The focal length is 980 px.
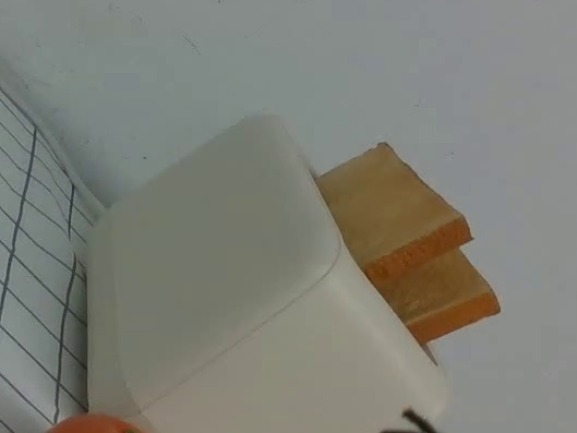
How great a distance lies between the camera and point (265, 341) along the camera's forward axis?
0.47 m

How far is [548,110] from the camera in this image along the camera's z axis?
78.7cm

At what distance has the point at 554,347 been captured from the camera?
2.854ft

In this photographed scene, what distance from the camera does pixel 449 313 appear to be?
52.7 centimetres

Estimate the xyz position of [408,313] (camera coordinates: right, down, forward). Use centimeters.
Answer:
(6.3, 5.2, 53.4)

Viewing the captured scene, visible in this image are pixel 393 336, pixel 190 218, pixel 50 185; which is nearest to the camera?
pixel 393 336

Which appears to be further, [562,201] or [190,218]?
[562,201]

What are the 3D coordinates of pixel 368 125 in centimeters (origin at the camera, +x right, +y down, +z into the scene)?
(6.0, -7.0, 78.3)

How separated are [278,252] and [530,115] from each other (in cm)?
35.2

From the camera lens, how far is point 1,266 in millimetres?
560

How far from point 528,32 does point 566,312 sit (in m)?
0.24

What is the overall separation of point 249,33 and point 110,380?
13.20 inches

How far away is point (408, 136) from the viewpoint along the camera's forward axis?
78.9 cm

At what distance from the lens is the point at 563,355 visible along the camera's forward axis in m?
0.87

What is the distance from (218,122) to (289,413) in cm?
34.2

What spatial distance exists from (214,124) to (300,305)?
33.4 centimetres

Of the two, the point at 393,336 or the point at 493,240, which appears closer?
the point at 393,336

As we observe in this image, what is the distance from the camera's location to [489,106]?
78.3 cm

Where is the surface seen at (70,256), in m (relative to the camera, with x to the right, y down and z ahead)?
(-0.152, 0.028, 0.677)

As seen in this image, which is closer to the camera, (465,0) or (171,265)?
(171,265)

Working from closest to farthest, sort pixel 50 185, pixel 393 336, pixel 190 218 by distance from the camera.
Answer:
pixel 393 336 → pixel 190 218 → pixel 50 185

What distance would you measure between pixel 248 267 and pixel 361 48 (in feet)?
0.98

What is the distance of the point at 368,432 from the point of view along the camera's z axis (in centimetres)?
49.2
